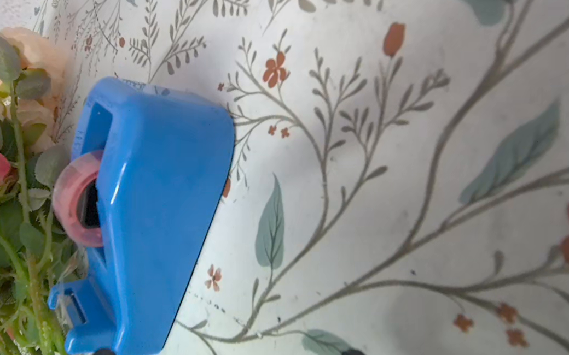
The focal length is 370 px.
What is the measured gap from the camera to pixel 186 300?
0.172 m

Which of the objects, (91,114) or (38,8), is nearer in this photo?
(91,114)

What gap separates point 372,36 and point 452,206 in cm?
5.6

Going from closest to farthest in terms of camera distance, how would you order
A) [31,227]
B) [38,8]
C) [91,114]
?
[91,114], [31,227], [38,8]

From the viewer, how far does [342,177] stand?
5.01 inches

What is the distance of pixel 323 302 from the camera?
127mm

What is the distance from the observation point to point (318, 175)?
0.436 ft

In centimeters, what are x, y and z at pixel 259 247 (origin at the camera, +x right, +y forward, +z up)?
(-1.1, 14.7, -2.5)

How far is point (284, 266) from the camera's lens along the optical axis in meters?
0.138

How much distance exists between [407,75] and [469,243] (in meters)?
0.048

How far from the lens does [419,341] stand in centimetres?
10.8

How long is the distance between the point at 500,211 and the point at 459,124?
0.023 m

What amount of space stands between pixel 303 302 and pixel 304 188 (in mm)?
37

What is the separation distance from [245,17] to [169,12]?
2.67 inches

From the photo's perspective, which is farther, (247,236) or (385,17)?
(247,236)

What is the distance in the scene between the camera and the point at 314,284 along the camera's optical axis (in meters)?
0.130

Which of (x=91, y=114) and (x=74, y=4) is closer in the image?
(x=91, y=114)

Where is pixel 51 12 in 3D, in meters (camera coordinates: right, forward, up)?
(-0.253, 0.357, 0.167)

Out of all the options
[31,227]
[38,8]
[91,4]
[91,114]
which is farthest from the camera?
[38,8]

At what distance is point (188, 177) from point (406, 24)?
0.092 meters

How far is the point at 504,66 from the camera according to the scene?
103 mm

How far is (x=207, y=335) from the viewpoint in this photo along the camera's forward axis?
0.161 m

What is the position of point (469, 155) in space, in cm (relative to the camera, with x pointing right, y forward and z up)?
(4.7, 10.6, 0.6)
